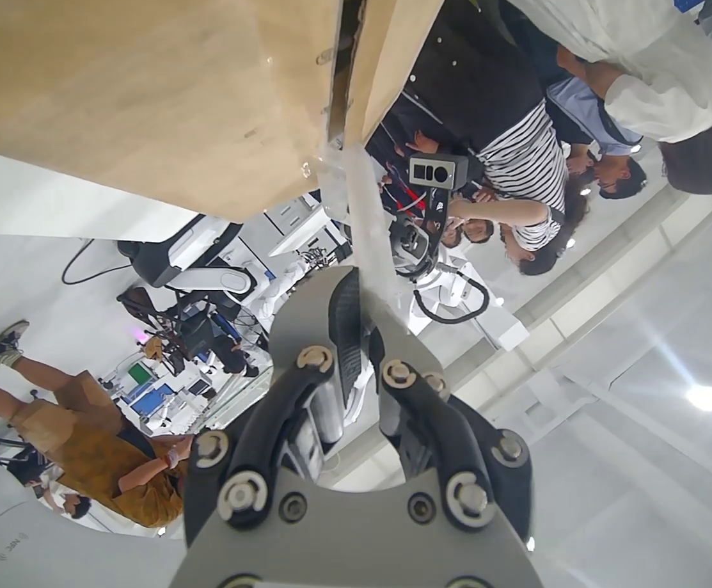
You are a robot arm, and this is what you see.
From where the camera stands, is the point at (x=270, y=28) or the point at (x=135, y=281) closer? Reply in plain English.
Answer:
The point at (x=270, y=28) is closer to the camera.
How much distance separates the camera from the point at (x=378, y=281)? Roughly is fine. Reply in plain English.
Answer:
About 5in from the camera.
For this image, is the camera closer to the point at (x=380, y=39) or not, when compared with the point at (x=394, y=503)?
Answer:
no
